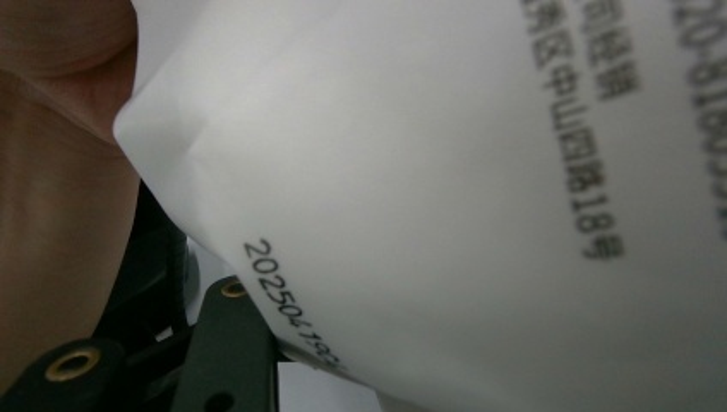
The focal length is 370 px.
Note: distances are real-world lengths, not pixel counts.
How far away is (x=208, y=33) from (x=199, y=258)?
0.988ft

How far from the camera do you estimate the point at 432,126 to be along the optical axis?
0.048 meters

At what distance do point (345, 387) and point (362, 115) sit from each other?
0.160m

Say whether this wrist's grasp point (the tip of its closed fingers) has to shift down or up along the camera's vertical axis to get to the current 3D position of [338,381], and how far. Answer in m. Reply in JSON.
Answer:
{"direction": "down", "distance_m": 0.079}

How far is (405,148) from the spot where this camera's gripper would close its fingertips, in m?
0.064

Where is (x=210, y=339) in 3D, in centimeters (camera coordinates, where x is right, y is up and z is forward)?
(-3.0, -2.6, 7.2)

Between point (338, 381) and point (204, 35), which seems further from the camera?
point (338, 381)

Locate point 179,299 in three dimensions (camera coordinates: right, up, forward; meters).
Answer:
(-0.143, -0.073, 0.289)

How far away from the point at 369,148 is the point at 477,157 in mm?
14

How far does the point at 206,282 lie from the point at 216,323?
9.67 inches

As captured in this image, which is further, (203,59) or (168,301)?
(168,301)

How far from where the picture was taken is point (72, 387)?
61mm

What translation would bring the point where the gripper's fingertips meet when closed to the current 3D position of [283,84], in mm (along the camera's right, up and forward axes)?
(-20, 24, -59)

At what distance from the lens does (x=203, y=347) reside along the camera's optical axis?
0.070 meters

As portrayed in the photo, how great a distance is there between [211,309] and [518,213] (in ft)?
0.214

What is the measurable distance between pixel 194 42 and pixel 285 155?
0.082ft

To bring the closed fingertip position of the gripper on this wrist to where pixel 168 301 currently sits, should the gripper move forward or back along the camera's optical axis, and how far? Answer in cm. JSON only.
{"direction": "forward", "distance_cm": 17.6}

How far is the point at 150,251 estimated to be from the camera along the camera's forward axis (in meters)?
0.320

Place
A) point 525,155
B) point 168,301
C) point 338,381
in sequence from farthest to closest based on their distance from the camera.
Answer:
point 168,301 > point 338,381 > point 525,155

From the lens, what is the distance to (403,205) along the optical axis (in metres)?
0.052

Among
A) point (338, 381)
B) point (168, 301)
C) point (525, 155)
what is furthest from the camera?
point (168, 301)

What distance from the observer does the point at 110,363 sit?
66mm

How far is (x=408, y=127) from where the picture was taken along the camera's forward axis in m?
0.049

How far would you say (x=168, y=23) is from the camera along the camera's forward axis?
0.232 feet

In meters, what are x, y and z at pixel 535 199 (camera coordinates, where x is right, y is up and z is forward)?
(0.021, 0.001, 0.046)

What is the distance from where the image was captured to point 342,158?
5.3 centimetres
